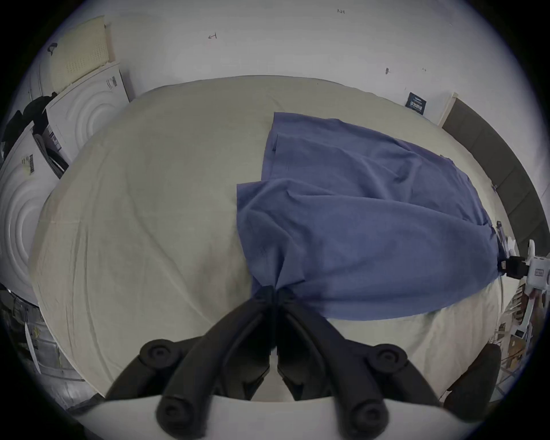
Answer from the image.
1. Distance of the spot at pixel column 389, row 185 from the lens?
Approx. 18.2 centimeters.
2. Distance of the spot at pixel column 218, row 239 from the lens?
Approx. 14.4 centimeters.
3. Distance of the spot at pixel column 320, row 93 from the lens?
Approx. 41.5 centimeters.
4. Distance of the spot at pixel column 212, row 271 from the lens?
Approx. 13.0 centimeters.
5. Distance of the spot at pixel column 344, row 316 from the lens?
Approx. 13.2 centimeters.
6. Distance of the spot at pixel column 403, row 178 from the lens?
Approx. 19.2 centimeters.
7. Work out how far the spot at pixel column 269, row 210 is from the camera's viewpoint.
Approx. 15.3 centimeters.
